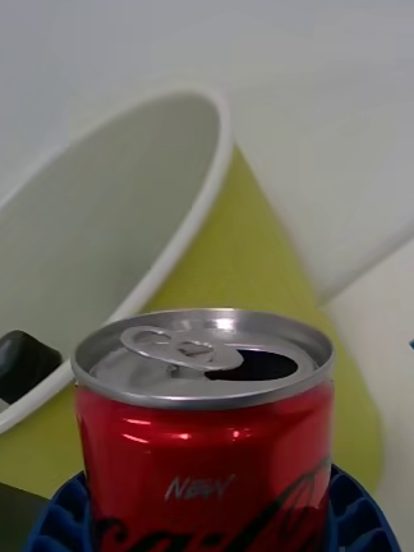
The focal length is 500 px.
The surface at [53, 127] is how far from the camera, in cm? approximately 30.2 centimeters
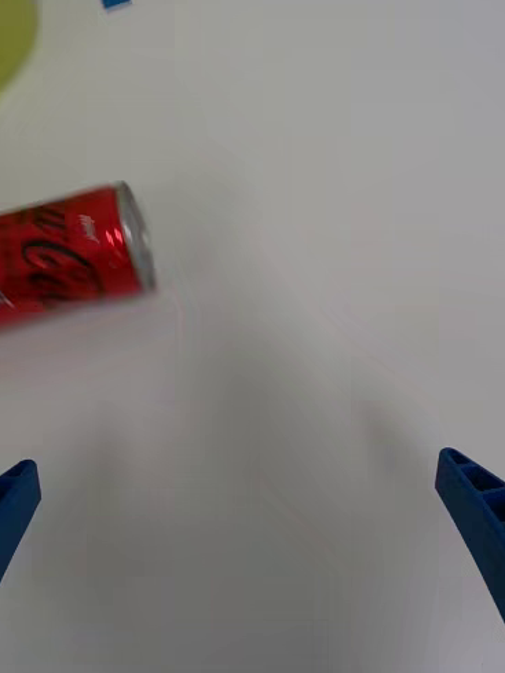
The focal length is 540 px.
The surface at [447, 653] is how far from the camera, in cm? approximately 20.6 centimeters
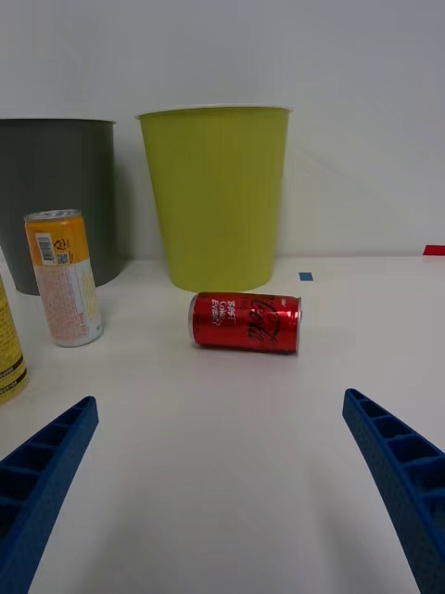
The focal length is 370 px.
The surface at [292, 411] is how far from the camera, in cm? approximately 27.5 centimeters
